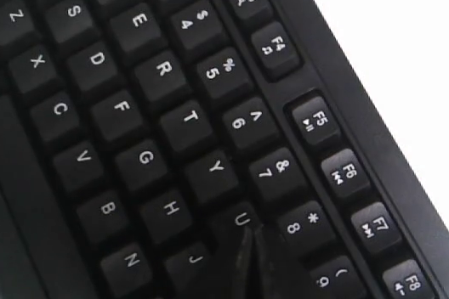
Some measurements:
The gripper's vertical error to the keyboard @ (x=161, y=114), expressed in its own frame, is 4 cm up.
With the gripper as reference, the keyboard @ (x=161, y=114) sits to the left.
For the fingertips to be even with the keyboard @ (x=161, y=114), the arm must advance 4 cm.
